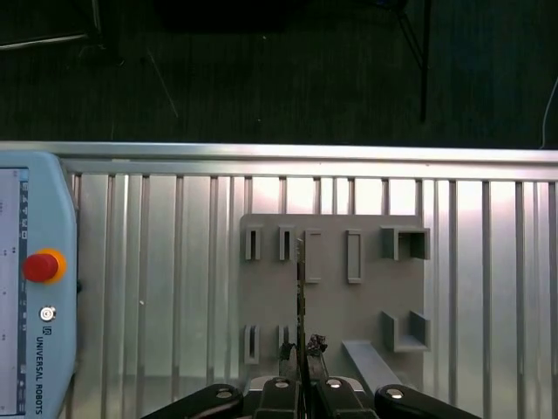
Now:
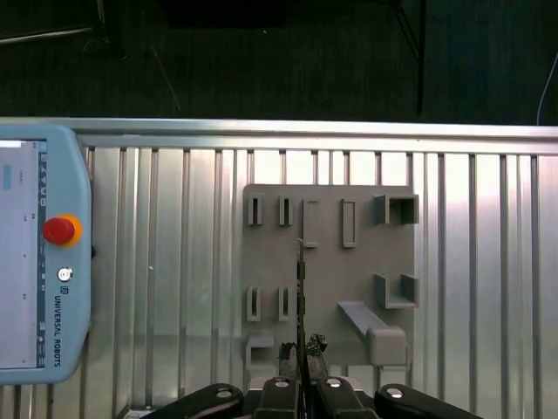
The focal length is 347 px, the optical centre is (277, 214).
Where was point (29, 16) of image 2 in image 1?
[23, 21]
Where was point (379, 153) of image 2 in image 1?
[386, 179]
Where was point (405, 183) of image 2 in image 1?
[414, 212]
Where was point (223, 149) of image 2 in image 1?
[219, 176]
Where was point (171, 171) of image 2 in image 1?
[163, 199]
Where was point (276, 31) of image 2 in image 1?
[276, 38]
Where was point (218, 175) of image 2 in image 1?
[213, 204]
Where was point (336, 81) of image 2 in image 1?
[338, 89]
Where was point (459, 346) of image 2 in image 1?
[472, 388]
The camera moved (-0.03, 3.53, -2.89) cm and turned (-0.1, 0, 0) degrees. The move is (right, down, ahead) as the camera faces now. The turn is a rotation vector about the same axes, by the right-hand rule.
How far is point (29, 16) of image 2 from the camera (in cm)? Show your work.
Same point in image 1: (23, 21)
Lens distortion: small
With the camera's turn undone = (23, 21) rotated by (0.1, 0, 0) degrees = (23, 20)
Disparity in x = 23 - 29 = -6 px, too small to triangulate
Estimated depth ≈ 123.5 cm
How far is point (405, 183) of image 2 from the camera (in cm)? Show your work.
Same point in image 1: (414, 212)
Lens distortion: small
With the camera's turn undone = (414, 212) rotated by (0.1, 0, 0) degrees = (414, 211)
Disparity in y = 211 - 183 = 28 px
Pixels from centre = 211 - 214 = -3 px
Depth = (focal length * move down - pixels from centre * move ahead) / disparity = (347 * 3.53 - (-3) * (-2.89)) / 28 = (1224.91 - 8.67) / 28 = 1216.24 / 28 = 43.4 cm
